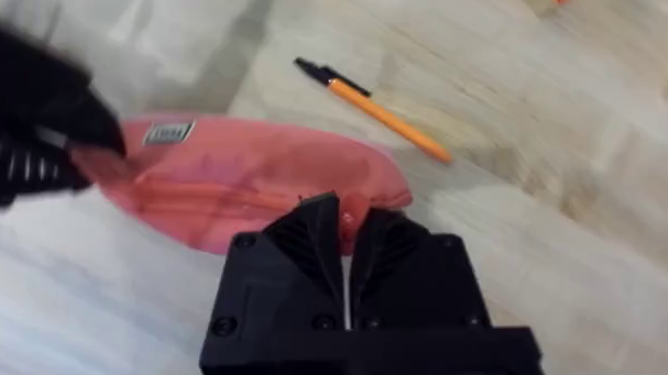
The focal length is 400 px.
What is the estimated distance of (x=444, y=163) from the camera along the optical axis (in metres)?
0.33

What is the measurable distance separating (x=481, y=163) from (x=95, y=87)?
1.041 ft

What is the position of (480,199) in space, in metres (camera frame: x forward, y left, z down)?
(0.327, -0.120, 0.010)

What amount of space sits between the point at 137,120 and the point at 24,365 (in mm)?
222

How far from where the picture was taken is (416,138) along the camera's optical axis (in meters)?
0.32

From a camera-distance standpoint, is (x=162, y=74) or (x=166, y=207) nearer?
(x=166, y=207)

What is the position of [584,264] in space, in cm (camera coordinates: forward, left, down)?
(32.9, -20.8, 6.4)

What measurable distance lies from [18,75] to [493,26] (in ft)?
1.04

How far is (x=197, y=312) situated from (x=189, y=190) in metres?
0.14

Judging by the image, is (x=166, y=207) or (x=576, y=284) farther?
(x=576, y=284)

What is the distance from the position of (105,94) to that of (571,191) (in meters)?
0.39

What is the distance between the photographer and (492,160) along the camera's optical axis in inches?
12.82

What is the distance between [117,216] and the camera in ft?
1.08

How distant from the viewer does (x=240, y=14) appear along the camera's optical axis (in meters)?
0.32

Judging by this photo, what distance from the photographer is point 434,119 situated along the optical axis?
0.33 meters

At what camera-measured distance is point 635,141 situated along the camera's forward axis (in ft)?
1.06

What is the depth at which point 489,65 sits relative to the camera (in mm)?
323

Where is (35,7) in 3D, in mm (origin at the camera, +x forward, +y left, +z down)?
(325, 237, -144)

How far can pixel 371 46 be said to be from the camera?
12.72 inches

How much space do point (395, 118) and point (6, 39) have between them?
239mm

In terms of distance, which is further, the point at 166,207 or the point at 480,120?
the point at 480,120
